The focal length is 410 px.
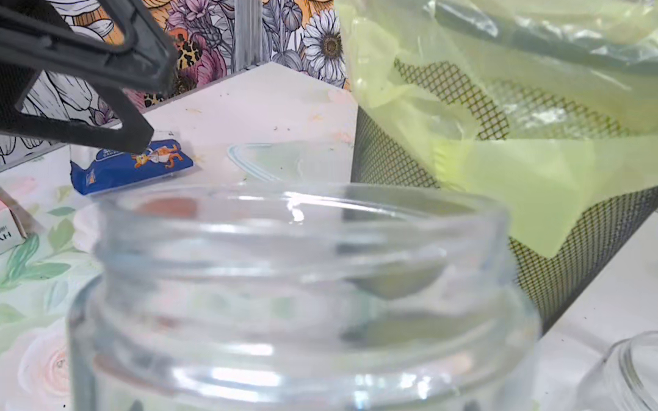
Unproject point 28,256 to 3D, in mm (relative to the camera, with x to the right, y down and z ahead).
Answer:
(-298, 47, 382)

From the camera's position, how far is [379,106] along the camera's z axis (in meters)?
0.20

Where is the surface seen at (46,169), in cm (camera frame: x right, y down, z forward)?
(-35.2, -4.1, 48.2)

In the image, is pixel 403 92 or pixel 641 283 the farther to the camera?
pixel 641 283

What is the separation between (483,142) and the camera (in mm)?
186

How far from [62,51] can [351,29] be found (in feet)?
0.44

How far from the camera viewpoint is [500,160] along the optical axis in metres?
0.19

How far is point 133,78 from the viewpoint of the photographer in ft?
0.40

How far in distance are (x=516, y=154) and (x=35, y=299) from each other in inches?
15.58

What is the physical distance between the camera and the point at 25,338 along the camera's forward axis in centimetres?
32.2

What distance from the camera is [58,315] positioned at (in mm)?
342

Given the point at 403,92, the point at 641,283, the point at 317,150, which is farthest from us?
the point at 317,150

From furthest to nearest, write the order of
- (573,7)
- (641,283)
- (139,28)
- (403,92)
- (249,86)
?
1. (249,86)
2. (641,283)
3. (403,92)
4. (573,7)
5. (139,28)

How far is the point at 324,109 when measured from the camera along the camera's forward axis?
0.71 metres

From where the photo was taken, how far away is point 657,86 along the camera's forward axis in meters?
0.17

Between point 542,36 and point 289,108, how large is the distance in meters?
0.56

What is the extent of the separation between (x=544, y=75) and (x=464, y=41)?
35mm

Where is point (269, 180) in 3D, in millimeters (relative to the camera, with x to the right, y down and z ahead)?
(-80, -30, 528)

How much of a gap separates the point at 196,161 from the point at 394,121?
15.46 inches

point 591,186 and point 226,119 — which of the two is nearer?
point 591,186

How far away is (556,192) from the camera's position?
0.18 meters

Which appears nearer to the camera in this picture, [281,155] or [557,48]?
[557,48]

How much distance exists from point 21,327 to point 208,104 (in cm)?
42.0
